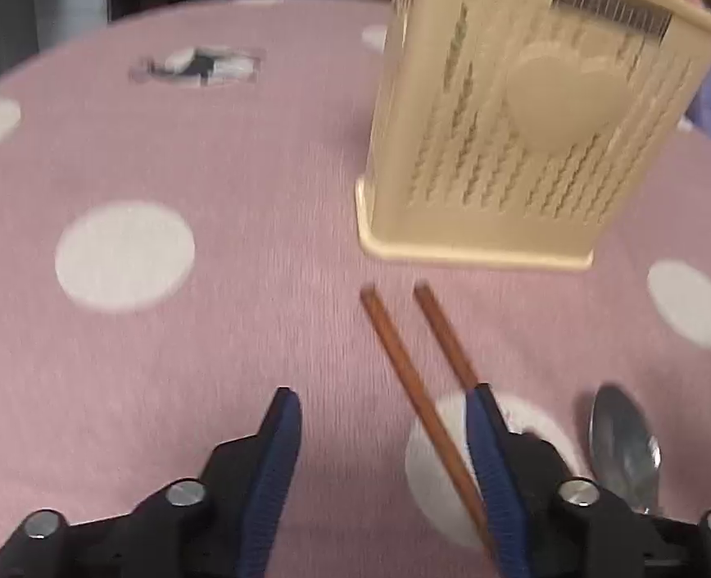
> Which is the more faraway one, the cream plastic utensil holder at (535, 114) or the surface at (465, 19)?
the cream plastic utensil holder at (535, 114)
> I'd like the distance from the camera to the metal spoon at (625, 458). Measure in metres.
around 0.170 metres
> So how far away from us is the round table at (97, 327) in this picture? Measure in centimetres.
around 19.3 centimetres
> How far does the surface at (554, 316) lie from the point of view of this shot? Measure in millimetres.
around 235 millimetres
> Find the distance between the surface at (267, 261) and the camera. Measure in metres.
around 0.231 metres
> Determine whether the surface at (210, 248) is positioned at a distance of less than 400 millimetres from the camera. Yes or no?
yes
